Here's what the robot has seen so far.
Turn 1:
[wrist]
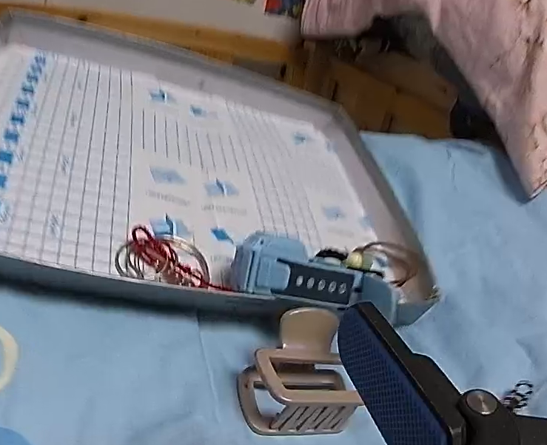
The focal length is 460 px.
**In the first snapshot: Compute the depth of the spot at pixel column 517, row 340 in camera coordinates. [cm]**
30.3cm

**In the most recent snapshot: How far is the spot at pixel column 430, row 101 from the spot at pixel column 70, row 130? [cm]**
72.6cm

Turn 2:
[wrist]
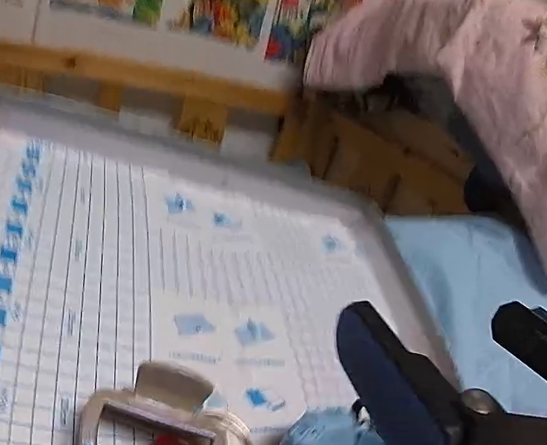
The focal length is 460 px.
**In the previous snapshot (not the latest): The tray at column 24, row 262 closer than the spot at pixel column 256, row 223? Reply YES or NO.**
YES

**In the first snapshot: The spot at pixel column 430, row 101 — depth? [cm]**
83.5cm

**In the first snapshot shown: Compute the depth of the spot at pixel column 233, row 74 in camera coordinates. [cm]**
43.2cm

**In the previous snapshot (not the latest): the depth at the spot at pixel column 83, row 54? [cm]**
36.5cm

